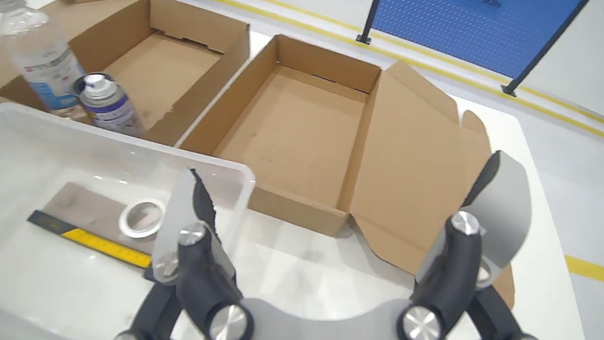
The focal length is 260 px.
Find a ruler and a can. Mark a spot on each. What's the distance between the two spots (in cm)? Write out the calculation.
Ruler: at (108, 248), depth ~ 26.4 cm
Can: at (106, 102), depth ~ 27.2 cm
Offset in the image plane ~ 16.2 cm
Depth offset = 27.2 - 26.4 = 0.8 cm
Distance = sqrt(offset in the image plane**2 + depth offset**2) = sqrt(16.2**2 + 0.8**2) = 16.2 cm
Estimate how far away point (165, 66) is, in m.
0.454
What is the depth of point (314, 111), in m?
0.465
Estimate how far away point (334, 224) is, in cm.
30.4
